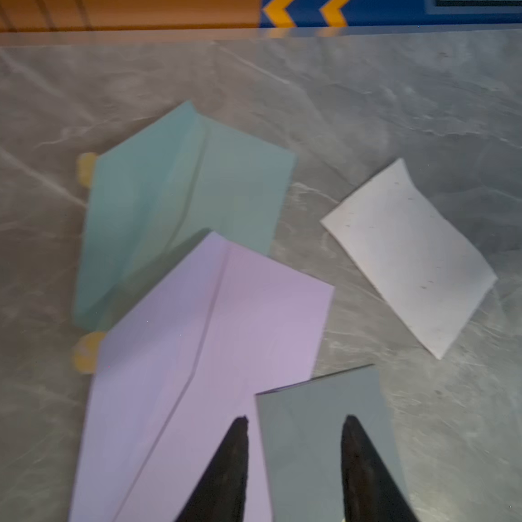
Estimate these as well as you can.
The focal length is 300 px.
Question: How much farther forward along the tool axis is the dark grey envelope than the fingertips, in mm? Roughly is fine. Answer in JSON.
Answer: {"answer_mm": 106}

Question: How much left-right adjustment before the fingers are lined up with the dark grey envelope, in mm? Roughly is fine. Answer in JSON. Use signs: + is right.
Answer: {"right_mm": 4}

